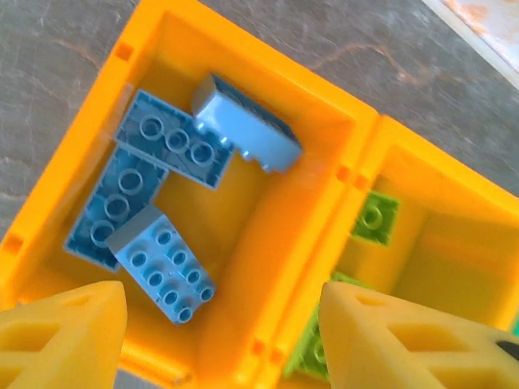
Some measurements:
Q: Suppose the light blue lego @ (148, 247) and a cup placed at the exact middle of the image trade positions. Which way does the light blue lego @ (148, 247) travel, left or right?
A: Right
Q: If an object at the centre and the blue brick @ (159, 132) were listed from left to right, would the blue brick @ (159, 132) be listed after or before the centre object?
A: Before
